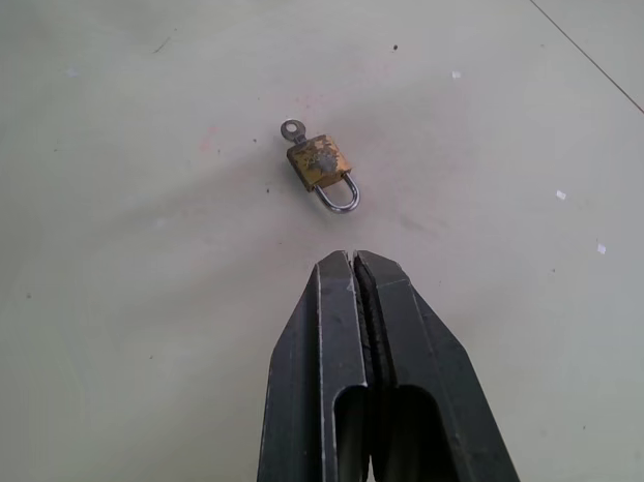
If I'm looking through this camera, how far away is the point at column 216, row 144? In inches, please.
7.6
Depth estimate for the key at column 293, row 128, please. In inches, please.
7.9
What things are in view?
padlock, key, gripper, pale surface
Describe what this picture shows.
A worn brass-coloured padlock with a key in it lies on a pale, marked surface in front of a dark gripper.
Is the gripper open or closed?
The gripper is closed.
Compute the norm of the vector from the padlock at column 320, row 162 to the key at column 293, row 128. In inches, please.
1.1
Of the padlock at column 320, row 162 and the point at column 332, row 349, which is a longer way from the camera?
padlock at column 320, row 162
